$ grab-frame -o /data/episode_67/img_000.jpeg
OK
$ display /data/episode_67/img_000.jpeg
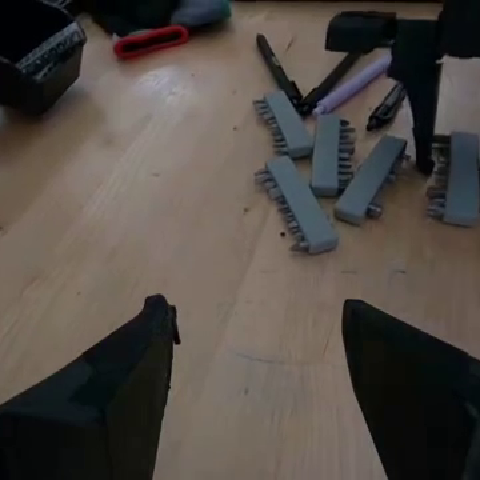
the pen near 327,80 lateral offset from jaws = Right 8 centimetres.
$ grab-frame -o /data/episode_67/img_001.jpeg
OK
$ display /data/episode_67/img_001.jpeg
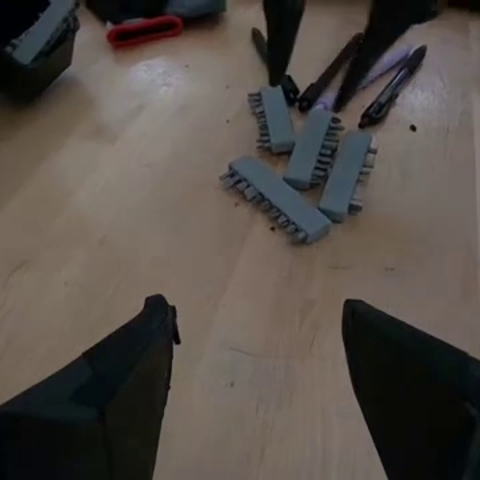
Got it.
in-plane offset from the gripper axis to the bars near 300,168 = Right 5 centimetres / up 0 centimetres.
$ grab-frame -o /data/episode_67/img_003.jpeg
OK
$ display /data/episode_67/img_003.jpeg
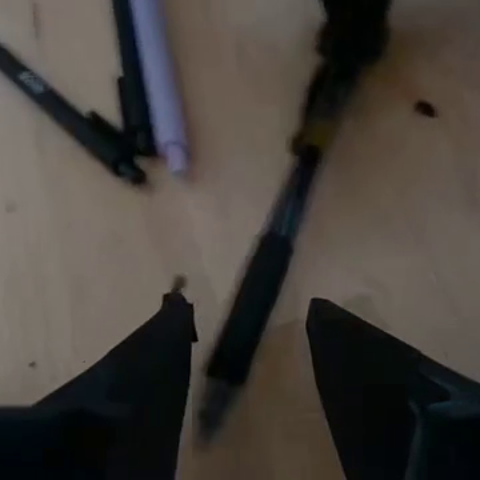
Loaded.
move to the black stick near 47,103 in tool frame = Left 8 centimetres / up 5 centimetres / forward 9 centimetres.
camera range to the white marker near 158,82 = 16 centimetres.
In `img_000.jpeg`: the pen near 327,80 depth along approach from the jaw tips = 30 centimetres.
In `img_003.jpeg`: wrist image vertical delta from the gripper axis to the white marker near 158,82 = Up 6 centimetres.
